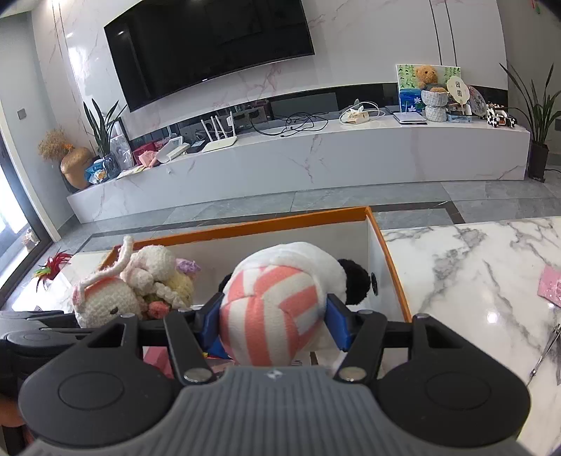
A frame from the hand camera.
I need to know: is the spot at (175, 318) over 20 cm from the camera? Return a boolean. False
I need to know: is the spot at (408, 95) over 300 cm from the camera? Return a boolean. False
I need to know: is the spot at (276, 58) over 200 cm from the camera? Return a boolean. False
